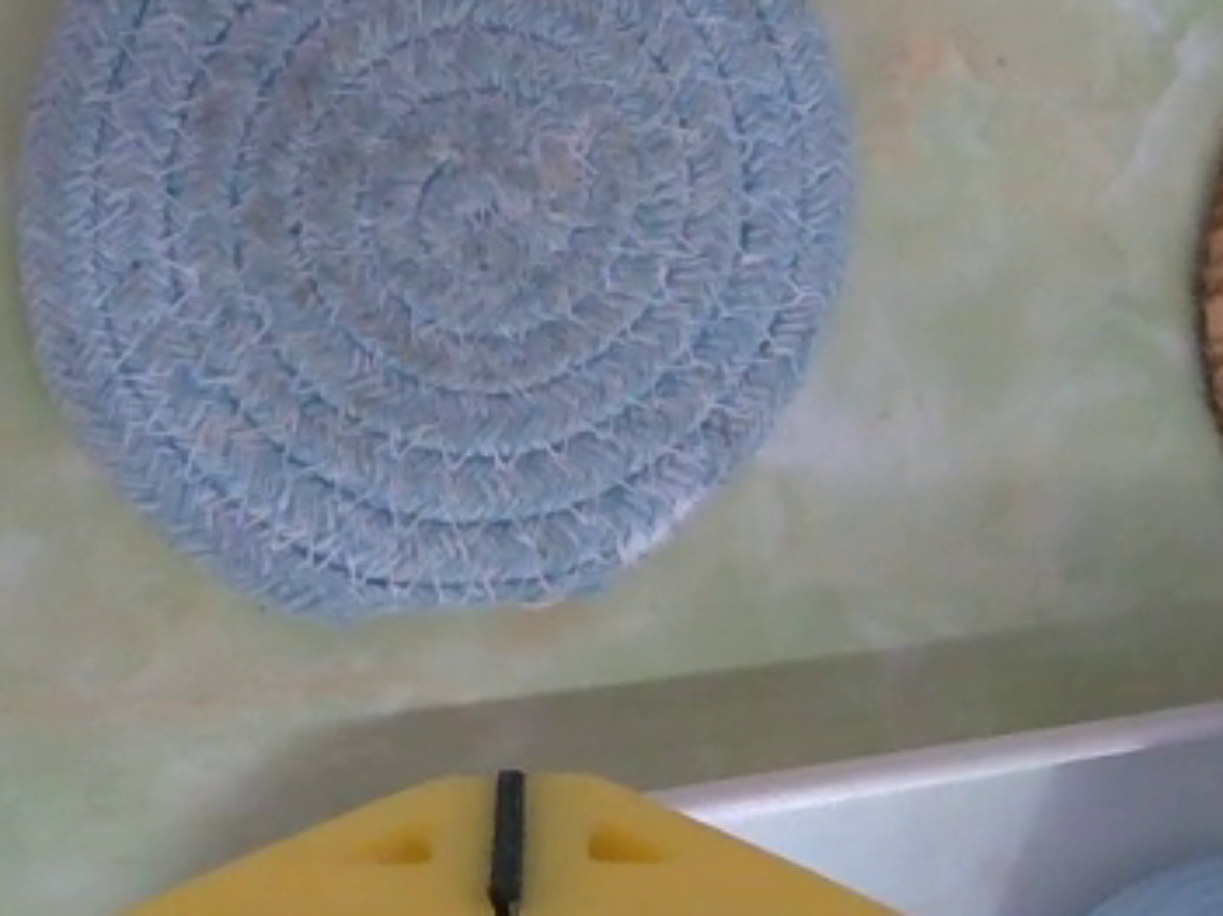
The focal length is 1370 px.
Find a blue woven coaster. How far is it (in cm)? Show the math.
Position in the image: (433, 189)
Edge pixels: (18, 224), (851, 143)
Size in the image = √((851 − 18)² + (224 − 143)²) = 837 px
Physical size ≈ 10.6 cm
Distance = focal length × physical size / size in the image = 1370 × 10.6 / 837 = 17.4 cm
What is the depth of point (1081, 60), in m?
0.20
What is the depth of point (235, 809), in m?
0.17
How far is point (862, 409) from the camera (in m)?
0.19
